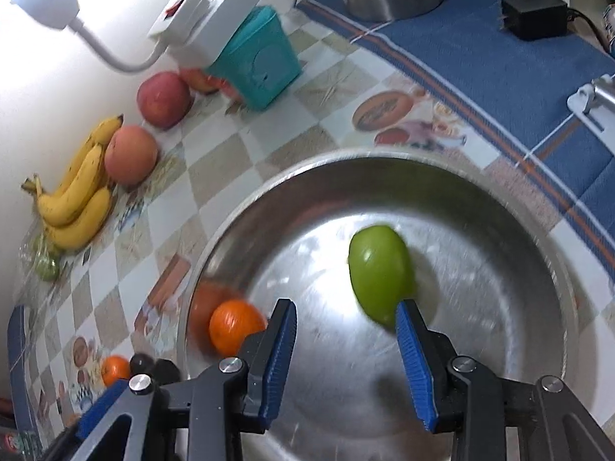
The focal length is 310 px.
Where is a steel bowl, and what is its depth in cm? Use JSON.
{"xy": [346, 459], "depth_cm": 14.4}
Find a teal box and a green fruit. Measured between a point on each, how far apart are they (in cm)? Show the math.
Teal box: pixel (260, 63), depth: about 23.8 cm
Green fruit: pixel (379, 261), depth: about 15.2 cm
Offset in the image plane: about 18.9 cm
Depth offset = 23.8 - 15.2 = 8.6 cm
Distance = sqrt(offset in the image plane^2 + depth offset^2) = sqrt(18.9^2 + 8.6^2) = 20.8 cm
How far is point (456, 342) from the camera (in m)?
0.15
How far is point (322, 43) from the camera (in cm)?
29.8
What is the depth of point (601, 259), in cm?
13.8
